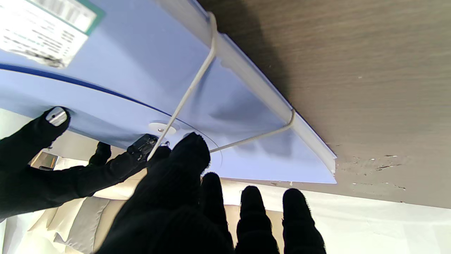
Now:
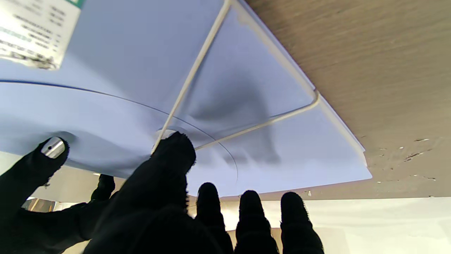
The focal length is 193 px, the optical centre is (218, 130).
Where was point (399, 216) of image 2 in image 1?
[369, 214]
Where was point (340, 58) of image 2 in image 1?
[315, 82]
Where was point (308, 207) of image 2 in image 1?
hidden
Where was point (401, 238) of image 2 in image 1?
[366, 234]
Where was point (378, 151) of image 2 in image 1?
[352, 159]
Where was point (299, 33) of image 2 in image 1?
[278, 59]
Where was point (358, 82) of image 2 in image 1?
[331, 103]
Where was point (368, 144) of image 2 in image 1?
[342, 151]
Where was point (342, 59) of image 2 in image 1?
[316, 84]
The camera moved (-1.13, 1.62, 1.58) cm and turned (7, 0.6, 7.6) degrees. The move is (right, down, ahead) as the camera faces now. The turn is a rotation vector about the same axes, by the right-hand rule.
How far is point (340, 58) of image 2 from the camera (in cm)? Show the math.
Match in image 1: (315, 82)
Lens distortion: small
Without the rotation = (315, 82) rotated by (-7, -0.6, -7.6) degrees = (305, 95)
Parallax in y = 95 - 58 = 37 px
Pixels from centre = 95 - 130 = -35 px
Depth = (focal length * move down - pixels from centre * move ahead) / parallax = (193 * 1.62 - (-35) * 1.58) / 37 = (312.66 - (-55.3)) / 37 = 367.96 / 37 = 9.9 cm
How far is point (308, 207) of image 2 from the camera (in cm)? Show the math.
Match in image 1: hidden, so can't triangulate
Depth: about 43.2 cm
